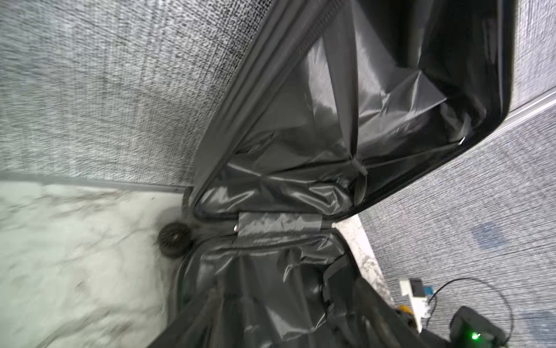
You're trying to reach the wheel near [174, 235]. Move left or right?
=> Left.
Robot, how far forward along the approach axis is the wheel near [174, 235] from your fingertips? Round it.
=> Approximately 9 in.
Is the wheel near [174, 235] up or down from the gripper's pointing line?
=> Down.
